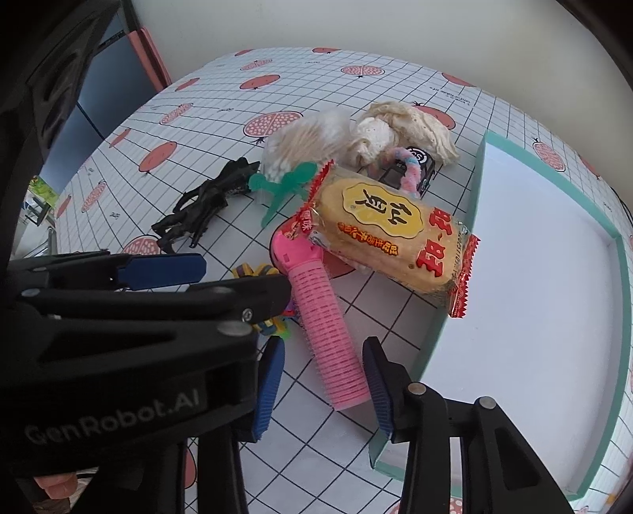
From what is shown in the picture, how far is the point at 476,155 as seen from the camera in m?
0.187

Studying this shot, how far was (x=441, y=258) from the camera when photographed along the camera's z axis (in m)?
0.103

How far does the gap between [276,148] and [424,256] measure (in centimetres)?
15.2

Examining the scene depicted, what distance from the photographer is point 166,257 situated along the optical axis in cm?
11.6

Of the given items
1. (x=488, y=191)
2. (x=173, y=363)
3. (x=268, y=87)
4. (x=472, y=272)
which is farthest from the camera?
(x=268, y=87)

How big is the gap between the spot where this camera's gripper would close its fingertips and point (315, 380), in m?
0.025

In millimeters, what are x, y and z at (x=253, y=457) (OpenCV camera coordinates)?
(-42, 113, 119)

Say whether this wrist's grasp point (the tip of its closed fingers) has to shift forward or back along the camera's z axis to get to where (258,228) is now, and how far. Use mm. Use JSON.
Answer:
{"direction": "forward", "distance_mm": 52}

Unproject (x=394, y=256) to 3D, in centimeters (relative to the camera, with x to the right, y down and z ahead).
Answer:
(3.4, -1.0, 10.7)

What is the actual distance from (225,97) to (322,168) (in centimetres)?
33.3

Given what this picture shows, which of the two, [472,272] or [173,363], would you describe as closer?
[173,363]

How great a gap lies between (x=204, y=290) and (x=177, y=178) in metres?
0.234

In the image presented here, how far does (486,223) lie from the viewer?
15.8cm

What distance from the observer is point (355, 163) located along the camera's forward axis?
0.557ft

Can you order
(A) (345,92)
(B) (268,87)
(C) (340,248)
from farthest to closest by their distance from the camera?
(B) (268,87) > (A) (345,92) > (C) (340,248)

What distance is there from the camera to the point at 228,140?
0.238m

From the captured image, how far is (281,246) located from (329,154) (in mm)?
83

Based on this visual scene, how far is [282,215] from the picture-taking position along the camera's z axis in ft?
0.600

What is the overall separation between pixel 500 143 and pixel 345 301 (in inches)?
8.83

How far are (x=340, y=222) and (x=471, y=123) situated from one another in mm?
270

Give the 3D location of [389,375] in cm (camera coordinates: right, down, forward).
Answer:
(2.6, 3.6, 8.3)

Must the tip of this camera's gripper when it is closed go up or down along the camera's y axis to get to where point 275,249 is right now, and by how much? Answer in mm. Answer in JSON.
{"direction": "up", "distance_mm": 53}

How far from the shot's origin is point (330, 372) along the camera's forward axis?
0.116m

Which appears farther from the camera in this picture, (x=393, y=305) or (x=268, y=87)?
(x=268, y=87)

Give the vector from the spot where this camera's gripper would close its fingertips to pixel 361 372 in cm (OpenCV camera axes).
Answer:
(1.9, 1.1, -1.4)

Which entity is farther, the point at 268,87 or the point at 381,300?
the point at 268,87

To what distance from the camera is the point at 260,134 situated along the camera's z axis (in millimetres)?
232
